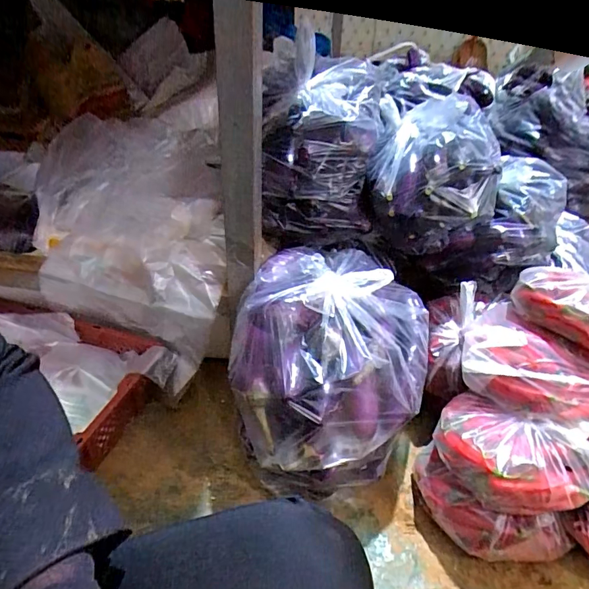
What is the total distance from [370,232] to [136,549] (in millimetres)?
673

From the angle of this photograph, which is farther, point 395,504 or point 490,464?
point 395,504

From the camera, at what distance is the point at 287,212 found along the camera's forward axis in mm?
814

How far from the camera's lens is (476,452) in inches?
24.12

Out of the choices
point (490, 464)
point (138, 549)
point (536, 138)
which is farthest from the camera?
point (536, 138)

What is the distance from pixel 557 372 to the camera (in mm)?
637

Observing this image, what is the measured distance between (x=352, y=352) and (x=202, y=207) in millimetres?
445

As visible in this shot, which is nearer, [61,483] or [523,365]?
[61,483]

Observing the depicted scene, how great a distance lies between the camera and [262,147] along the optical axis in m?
0.73

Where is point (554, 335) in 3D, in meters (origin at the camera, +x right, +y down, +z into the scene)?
(0.405, 0.063, 0.662)

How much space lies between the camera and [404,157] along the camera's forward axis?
0.80 meters

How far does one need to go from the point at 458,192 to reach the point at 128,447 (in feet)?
2.42

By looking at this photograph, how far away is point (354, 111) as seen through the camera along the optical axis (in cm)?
75.4

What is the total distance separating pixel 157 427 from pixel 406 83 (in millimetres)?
1056

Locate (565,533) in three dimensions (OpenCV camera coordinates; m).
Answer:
(0.402, 0.354, 0.631)

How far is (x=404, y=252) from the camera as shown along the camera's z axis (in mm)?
859

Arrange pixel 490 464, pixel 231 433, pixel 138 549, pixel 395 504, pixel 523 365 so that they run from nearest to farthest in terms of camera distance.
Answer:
pixel 138 549 → pixel 490 464 → pixel 523 365 → pixel 395 504 → pixel 231 433

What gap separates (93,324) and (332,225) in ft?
1.67

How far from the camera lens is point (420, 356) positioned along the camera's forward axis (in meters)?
0.68

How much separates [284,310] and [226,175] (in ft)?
1.26

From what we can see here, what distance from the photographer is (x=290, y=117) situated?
2.304ft

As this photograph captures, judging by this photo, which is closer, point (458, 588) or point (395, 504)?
point (458, 588)

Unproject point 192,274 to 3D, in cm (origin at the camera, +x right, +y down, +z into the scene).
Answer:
(-17.6, -3.4, 72.9)
